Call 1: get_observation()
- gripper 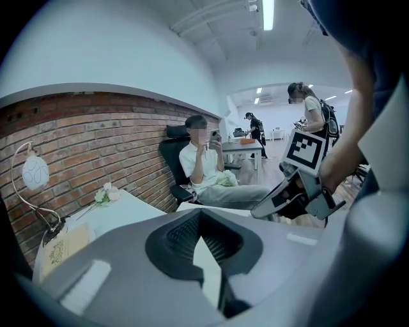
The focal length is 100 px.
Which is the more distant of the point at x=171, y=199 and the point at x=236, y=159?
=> That would be the point at x=236, y=159.
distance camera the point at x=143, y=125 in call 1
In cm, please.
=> I'd say 73 cm.
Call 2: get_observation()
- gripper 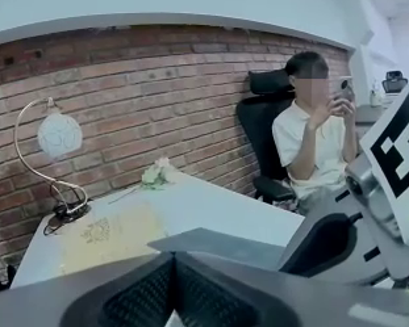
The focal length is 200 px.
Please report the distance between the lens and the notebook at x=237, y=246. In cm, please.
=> Approximately 36 cm.
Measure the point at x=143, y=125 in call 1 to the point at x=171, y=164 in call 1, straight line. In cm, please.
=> Roughly 43 cm in a straight line.
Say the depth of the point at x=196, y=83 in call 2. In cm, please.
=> About 94 cm from the camera.
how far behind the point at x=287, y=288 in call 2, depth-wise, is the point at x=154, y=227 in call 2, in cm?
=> Depth difference is 31 cm.
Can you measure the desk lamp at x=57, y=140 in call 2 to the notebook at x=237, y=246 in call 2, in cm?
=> Looks like 52 cm.
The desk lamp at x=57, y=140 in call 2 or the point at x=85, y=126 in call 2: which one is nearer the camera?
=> The closer one is the desk lamp at x=57, y=140 in call 2.
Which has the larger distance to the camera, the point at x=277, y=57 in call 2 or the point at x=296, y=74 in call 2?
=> The point at x=277, y=57 in call 2 sits farther back.
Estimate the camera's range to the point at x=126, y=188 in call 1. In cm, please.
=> 59 cm.
